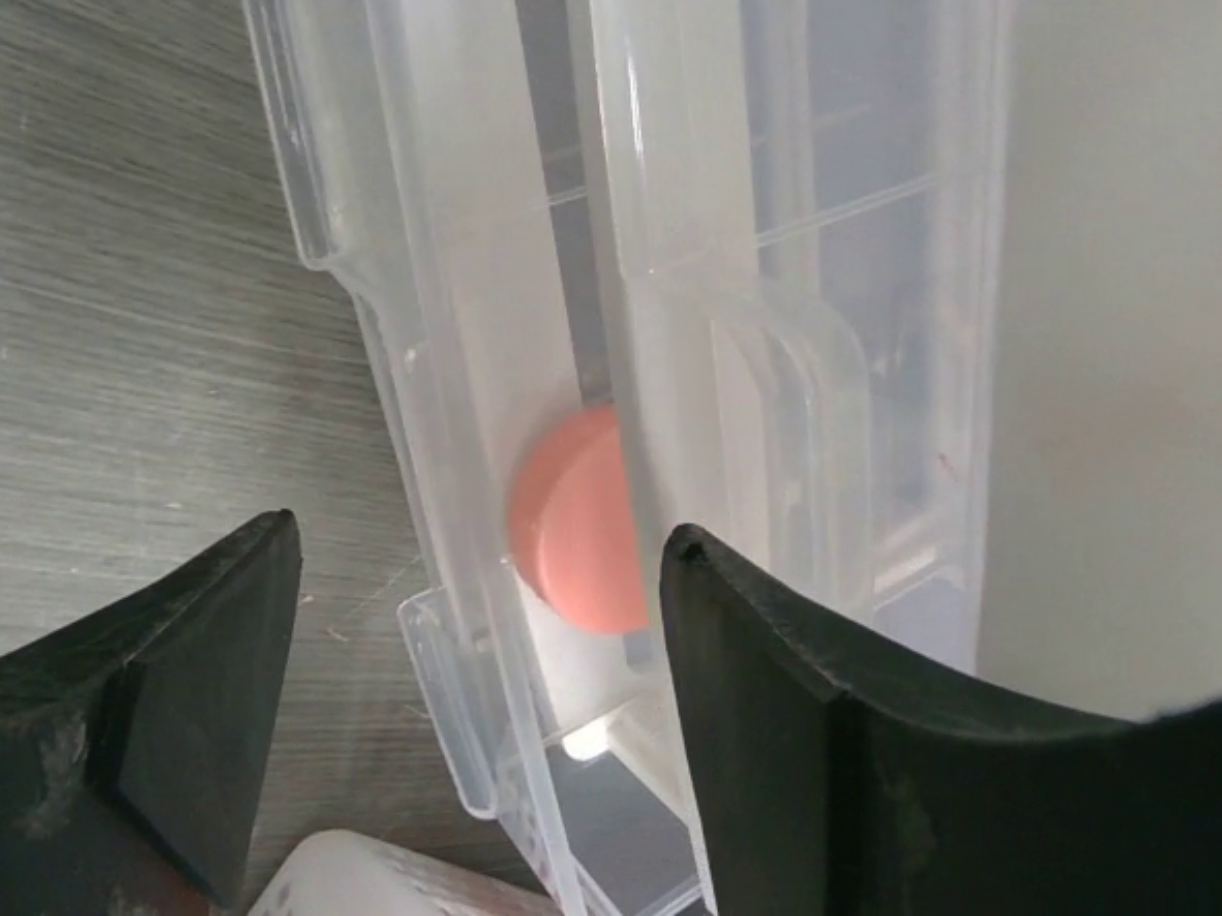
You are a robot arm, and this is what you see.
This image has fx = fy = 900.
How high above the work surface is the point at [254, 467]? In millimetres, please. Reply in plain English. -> Its height is 0 millimetres.
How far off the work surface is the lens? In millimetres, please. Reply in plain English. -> The camera is at 246 millimetres.
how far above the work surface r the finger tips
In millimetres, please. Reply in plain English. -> The tips are 125 millimetres up.
